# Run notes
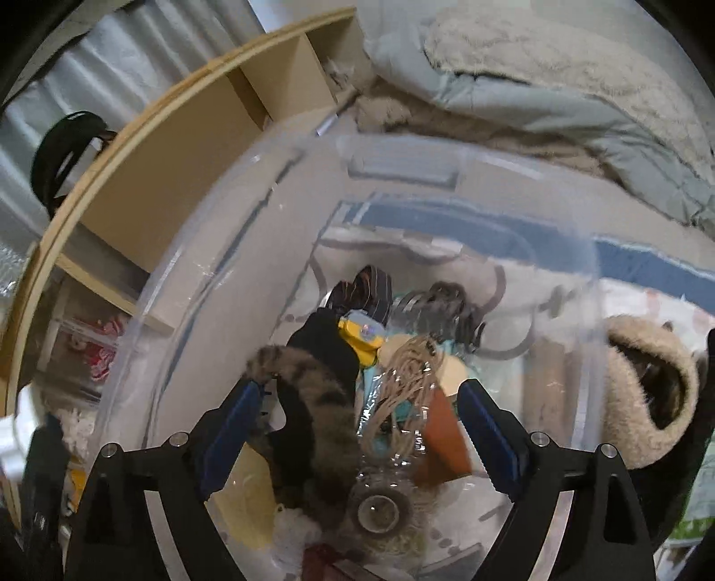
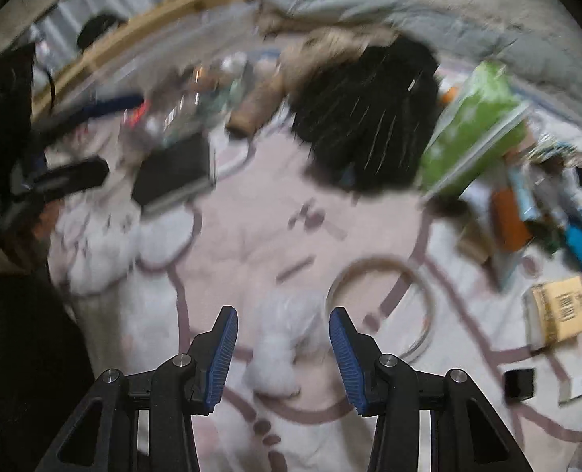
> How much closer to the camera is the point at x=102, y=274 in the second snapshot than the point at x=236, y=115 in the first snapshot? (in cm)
33.4 cm
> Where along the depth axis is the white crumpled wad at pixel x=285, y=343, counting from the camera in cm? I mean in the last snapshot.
16.9 cm
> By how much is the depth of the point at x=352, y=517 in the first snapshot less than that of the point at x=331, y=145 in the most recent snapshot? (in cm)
6.3 cm
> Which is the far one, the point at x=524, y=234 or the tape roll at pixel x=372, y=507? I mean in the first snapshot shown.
the point at x=524, y=234
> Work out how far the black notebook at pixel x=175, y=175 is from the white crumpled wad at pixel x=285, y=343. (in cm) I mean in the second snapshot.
23.4 cm
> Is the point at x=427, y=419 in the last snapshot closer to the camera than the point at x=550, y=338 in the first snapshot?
yes
